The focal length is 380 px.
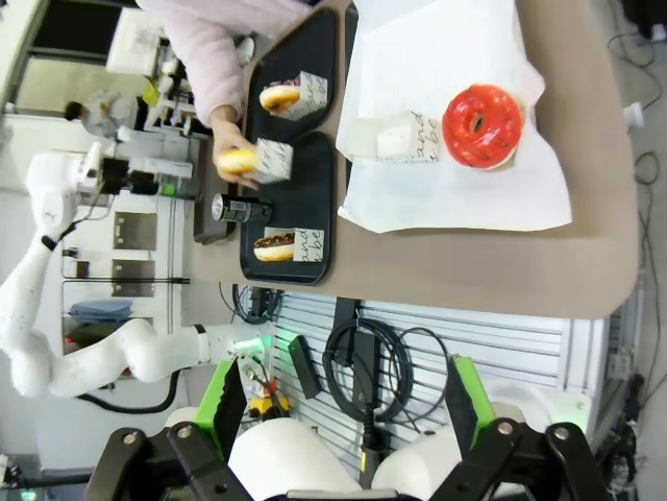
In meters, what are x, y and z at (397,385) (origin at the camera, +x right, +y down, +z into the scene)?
(0.119, 0.240, 0.676)

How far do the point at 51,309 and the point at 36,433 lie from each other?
1493mm

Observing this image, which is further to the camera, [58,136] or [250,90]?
[58,136]

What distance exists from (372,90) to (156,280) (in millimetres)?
4176

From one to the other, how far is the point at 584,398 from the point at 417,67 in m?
0.494

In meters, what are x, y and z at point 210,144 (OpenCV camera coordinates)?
(-0.388, -0.354, 1.101)

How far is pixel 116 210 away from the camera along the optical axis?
371.1cm

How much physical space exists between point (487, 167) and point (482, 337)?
0.292 m

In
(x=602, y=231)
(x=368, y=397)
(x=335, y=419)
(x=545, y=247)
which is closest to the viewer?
(x=602, y=231)

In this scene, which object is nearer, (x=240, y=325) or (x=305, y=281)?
(x=305, y=281)

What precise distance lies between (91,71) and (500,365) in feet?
15.163

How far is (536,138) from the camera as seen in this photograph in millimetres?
306

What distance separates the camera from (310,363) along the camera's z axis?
0.898m

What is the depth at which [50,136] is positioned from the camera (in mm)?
3174

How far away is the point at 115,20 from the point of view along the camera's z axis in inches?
108.79

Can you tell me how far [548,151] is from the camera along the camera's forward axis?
0.294 metres

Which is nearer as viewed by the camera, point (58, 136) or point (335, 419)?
point (335, 419)

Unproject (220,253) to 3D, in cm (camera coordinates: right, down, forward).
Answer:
(-30.8, -1.3, 99.1)

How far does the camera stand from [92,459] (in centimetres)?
336.3

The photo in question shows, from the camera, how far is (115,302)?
3671 millimetres

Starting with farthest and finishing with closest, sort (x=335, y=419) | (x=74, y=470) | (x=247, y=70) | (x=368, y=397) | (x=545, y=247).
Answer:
(x=74, y=470)
(x=247, y=70)
(x=335, y=419)
(x=368, y=397)
(x=545, y=247)

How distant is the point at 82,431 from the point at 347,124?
4.596 meters

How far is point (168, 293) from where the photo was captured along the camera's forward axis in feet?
13.642
